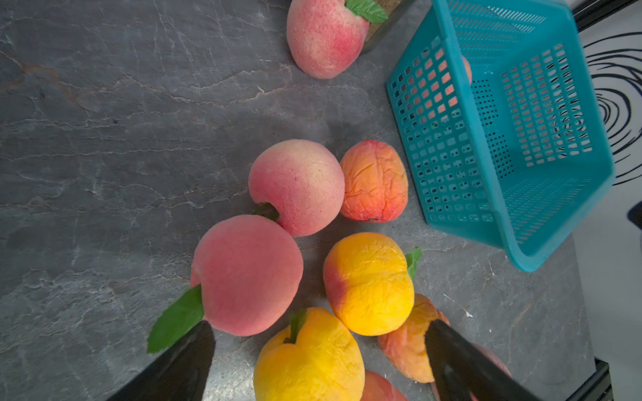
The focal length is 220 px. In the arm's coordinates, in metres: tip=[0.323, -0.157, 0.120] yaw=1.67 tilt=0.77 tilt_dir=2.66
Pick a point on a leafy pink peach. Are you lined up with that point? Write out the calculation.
Leafy pink peach: at (246, 274)
Where the gripper would land if lowered straight down: (283, 303)
Offset right in the picture ≈ -0.022 m
Offset up in the picture ≈ 0.017 m
Picture right, in the arm's axes = (cos(yaw), sin(yaw)) = (cos(1.67), sin(1.67)) = (-0.099, 0.995)
Picture up, in the arm's axes = (-sin(yaw), cos(yaw)) = (-0.995, -0.099)
Move = offset right * picture right + offset up * picture up = -0.022 * (-0.099, 0.995) + 0.017 * (-0.995, -0.099) = (-0.015, -0.024) m
Goal = tip + move = (0.323, -0.157) + (-0.015, -0.024) = (0.308, -0.181) m
Distance to move = sqrt((-0.015)^2 + (-0.024)^2) = 0.028 m
Lined up (within 0.02 m)? 0.028 >= 0.02, so no
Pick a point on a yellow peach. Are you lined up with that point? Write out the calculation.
Yellow peach: at (309, 358)
Where the gripper would land if lowered straight down: (283, 303)
Offset right in the picture ≈ 0.020 m
Offset up in the picture ≈ -0.034 m
Picture right, in the arm's axes = (cos(yaw), sin(yaw)) = (cos(1.67), sin(1.67)) = (-0.099, 0.995)
Picture up, in the arm's axes = (-sin(yaw), cos(yaw)) = (-0.995, -0.099)
Move = offset right * picture right + offset up * picture up = 0.020 * (-0.099, 0.995) + (-0.034) * (-0.995, -0.099) = (0.032, 0.023) m
Goal = tip + move = (0.323, -0.157) + (0.032, 0.023) = (0.355, -0.134) m
Distance to move = sqrt(0.032^2 + 0.023^2) = 0.039 m
Lined up (within 0.02 m)? 0.039 >= 0.02, so no
